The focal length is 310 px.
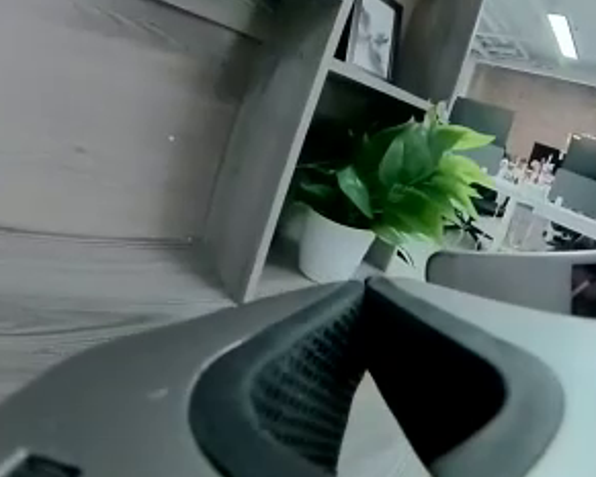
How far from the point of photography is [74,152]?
296 millimetres

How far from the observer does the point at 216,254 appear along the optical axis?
40.1 centimetres

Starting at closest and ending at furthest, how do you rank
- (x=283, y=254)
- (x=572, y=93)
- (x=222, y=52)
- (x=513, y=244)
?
1. (x=222, y=52)
2. (x=283, y=254)
3. (x=513, y=244)
4. (x=572, y=93)

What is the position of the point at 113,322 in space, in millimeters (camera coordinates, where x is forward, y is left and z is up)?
(275, 159, -80)

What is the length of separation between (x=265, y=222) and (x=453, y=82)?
329 mm

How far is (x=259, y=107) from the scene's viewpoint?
31.8 centimetres

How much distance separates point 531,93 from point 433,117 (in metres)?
4.99

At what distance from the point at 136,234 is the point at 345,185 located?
260mm

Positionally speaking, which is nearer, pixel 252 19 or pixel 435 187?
pixel 252 19

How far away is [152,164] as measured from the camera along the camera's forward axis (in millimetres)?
347

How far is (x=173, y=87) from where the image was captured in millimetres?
306

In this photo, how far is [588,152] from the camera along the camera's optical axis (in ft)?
4.96

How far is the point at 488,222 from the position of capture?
104.64 inches

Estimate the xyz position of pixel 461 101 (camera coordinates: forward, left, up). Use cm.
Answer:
(221.3, -140.0, 110.7)

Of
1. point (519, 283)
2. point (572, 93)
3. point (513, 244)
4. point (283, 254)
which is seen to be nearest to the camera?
point (519, 283)

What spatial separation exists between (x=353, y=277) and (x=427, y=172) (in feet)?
0.65

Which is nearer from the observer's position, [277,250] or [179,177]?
[179,177]

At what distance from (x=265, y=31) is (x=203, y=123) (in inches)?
5.13

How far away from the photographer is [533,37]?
9.099 feet

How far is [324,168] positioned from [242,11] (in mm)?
197

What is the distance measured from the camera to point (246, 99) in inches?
13.42

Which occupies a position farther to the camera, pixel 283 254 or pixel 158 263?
pixel 283 254

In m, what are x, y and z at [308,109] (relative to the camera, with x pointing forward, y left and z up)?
(0.259, -0.007, 0.112)
